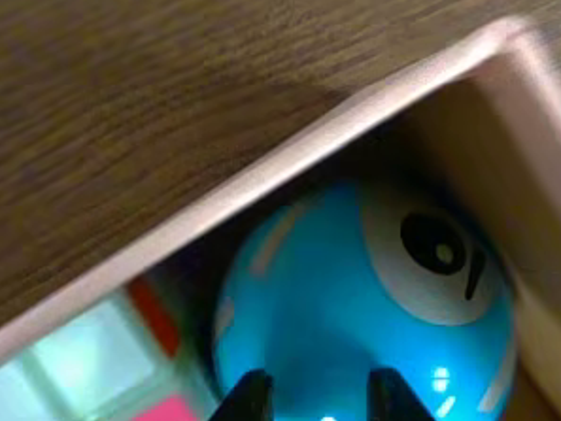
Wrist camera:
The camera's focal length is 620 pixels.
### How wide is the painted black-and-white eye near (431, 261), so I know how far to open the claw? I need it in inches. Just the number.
1.2

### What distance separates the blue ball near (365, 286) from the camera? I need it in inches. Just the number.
4.1

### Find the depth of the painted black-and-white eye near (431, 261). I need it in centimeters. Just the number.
11.0

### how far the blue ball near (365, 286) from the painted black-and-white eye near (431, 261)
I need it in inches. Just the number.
0.5

